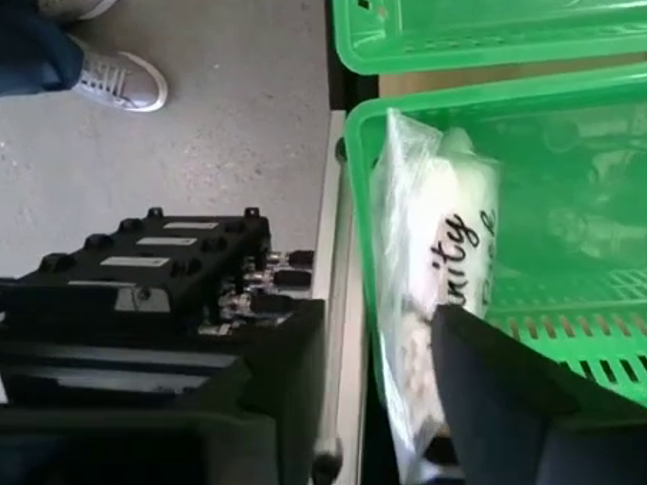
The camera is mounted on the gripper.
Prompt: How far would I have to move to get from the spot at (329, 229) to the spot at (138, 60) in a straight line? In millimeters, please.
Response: 1062 mm

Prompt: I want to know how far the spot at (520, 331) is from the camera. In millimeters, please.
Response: Approximately 185 mm.

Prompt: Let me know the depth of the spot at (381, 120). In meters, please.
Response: It's about 0.140 m away.

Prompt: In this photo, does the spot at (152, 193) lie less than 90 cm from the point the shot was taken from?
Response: No.

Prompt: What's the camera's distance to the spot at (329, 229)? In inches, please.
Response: Maybe 6.6 in.

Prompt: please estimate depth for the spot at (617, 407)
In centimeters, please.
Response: The camera is 5.8 cm from the spot at (617, 407).

